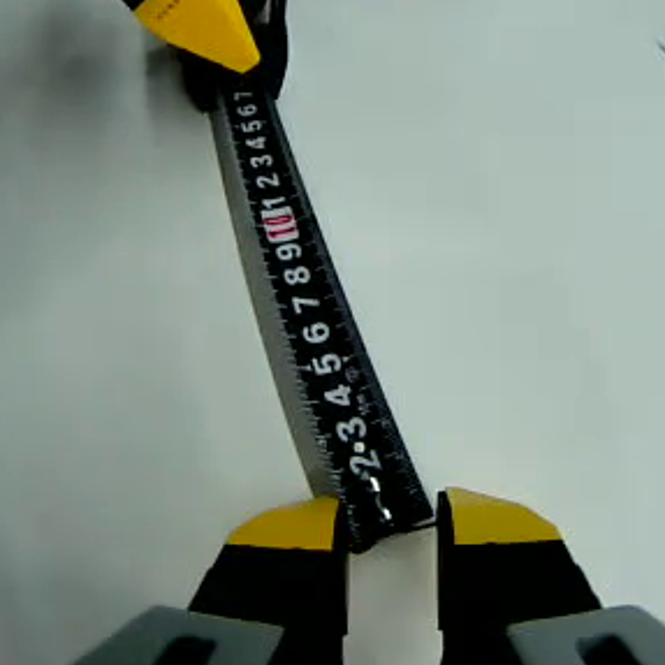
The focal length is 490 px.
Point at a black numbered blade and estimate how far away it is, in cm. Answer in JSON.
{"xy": [355, 457], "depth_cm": 12.0}
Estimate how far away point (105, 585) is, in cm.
9.7
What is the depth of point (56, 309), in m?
0.135
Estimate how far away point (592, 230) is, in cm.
19.3
